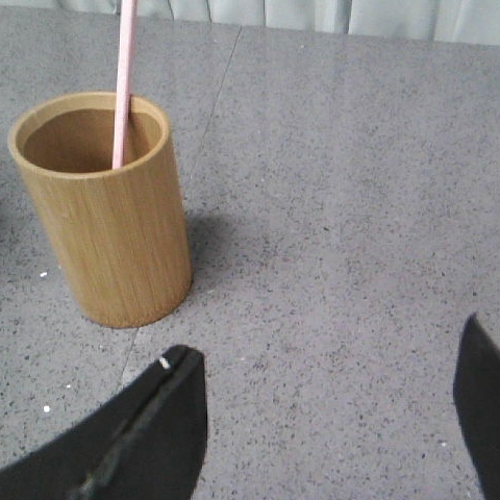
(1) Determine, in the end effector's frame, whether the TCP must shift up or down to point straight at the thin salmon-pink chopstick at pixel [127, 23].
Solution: up
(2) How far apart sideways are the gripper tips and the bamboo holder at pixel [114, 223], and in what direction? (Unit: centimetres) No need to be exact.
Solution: left by 11 centimetres
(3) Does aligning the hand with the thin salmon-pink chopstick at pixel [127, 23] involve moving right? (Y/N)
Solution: N
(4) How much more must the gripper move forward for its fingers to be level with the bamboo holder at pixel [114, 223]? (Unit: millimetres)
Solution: about 164 millimetres
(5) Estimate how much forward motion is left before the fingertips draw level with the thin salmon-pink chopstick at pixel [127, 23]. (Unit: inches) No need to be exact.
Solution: about 8 inches
